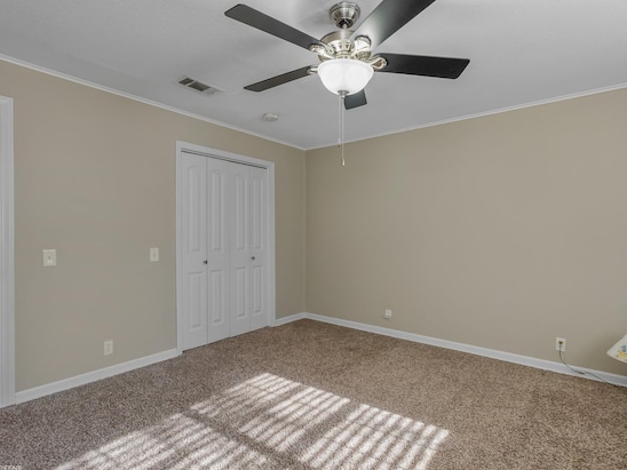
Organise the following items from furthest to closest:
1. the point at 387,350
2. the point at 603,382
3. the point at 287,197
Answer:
the point at 287,197 > the point at 387,350 > the point at 603,382

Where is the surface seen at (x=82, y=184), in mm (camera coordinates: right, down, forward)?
(-1869, -407, 2851)

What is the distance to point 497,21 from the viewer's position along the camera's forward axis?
6.63 ft

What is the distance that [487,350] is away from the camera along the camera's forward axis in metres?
3.60

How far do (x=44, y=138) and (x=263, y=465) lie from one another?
2732 millimetres

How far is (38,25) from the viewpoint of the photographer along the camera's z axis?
204 centimetres

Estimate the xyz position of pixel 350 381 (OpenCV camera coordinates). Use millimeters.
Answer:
(309, 1234, 3004)

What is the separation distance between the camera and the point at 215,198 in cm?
401

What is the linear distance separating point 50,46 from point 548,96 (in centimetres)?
386

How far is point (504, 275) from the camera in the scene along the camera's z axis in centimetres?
353

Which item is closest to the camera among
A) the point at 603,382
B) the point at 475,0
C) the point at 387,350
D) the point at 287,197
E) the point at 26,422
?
the point at 475,0

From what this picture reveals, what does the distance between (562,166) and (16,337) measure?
4.57m

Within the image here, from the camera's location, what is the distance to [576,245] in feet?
10.4

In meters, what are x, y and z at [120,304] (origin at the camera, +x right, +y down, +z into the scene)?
(-1.70, 0.61, 3.09)

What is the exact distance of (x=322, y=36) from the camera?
2.17 metres

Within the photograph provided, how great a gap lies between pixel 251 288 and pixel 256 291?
11cm

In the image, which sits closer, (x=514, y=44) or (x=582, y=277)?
(x=514, y=44)

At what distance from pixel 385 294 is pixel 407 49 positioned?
2.79 m

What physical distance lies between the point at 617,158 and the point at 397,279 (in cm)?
226

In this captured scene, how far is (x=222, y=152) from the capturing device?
398cm

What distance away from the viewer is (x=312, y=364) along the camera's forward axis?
133 inches

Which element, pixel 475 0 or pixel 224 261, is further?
pixel 224 261

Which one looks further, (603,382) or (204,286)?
(204,286)
